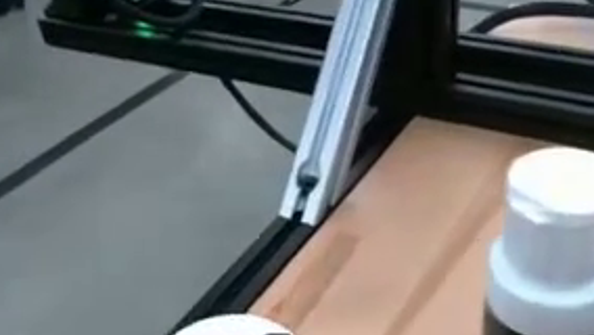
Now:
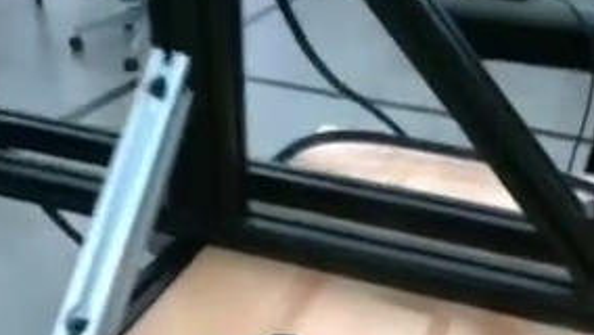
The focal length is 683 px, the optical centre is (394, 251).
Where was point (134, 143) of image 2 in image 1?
[356, 1]
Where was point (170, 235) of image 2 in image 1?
[377, 107]
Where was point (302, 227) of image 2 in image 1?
[513, 94]
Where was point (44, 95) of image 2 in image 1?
hidden
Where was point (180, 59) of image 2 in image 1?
out of view
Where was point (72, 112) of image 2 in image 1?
hidden
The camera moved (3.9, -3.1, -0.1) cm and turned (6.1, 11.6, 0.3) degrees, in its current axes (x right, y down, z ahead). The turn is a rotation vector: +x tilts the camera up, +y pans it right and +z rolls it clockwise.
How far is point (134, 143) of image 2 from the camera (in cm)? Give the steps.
Same point in image 1: (356, 1)
Lens distortion: small
With the camera's turn undone = (356, 1) rotated by (-6.1, -11.6, -0.3) degrees = (216, 75)
Parallax in x = 216 − 134 = 82 px
Pixels from centre = 216 − 394 = -178 px
Depth = (focal length × move right − pixels from centre × move ahead) ÷ parallax = (683 × 3.9 − (-178) × (-0.1)) ÷ 82 = (2663.7 − 17.8) ÷ 82 = 2645.9 ÷ 82 = 32.3 cm
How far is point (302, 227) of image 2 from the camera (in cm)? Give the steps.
Same point in image 1: (513, 94)
Lens distortion: small
With the camera's turn undone = (513, 94) rotated by (-6.1, -11.6, -0.3) degrees = (372, 171)
Parallax in x = 372 − 302 = 70 px
Pixels from centre = 372 − 394 = -22 px
Depth = (focal length × move right − pixels from centre × move ahead) ÷ parallax = (683 × 3.9 − (-22) × (-0.1)) ÷ 70 = (2663.7 − 2.2) ÷ 70 = 2661.5 ÷ 70 = 38.0 cm
